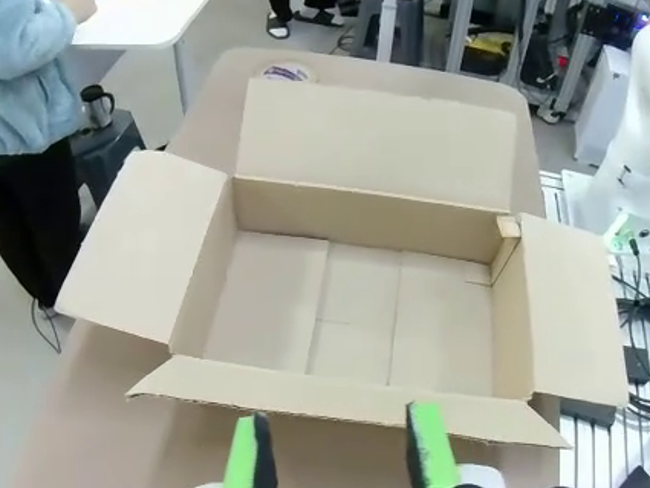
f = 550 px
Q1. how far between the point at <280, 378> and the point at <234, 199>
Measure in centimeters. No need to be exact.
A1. 30

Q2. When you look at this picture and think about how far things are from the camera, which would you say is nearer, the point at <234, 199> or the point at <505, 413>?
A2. point at <505, 413>

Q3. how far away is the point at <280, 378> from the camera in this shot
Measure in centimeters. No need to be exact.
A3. 46

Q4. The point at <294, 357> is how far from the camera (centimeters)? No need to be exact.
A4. 62

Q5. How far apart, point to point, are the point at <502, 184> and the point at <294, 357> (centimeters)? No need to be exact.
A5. 33

